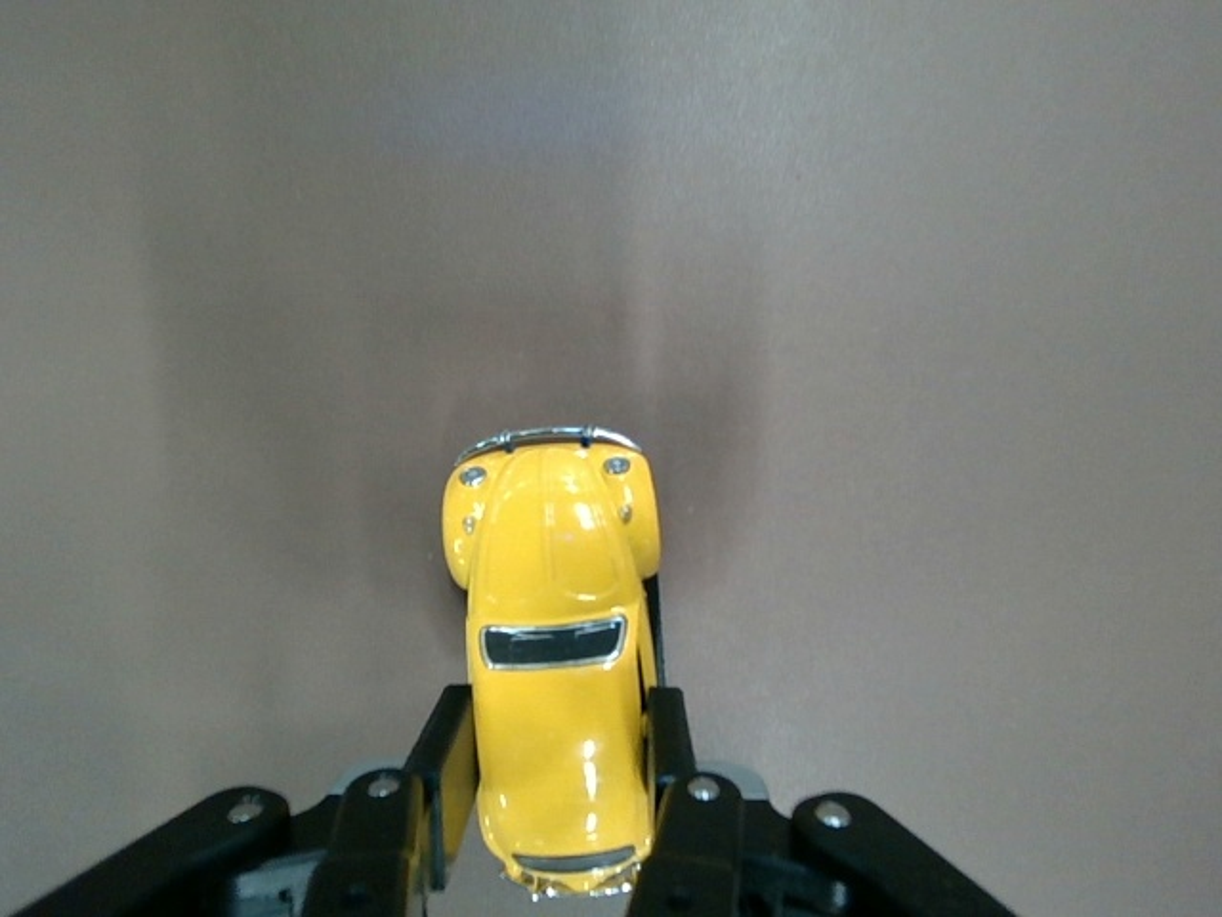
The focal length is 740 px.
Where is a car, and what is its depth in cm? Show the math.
Location: (548, 511)
Endpoints: (468, 664), (659, 658)
Size in the image = sqrt((659 - 468)^2 + (664 - 658)^2) = 191 px
Actual size ≈ 4.0 cm
Distance = focal length * actual size / size in the image = 740 * 4.0 / 191 = 15.5 cm
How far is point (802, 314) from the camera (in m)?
0.170
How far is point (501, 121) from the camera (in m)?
0.163
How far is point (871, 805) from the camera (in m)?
0.110
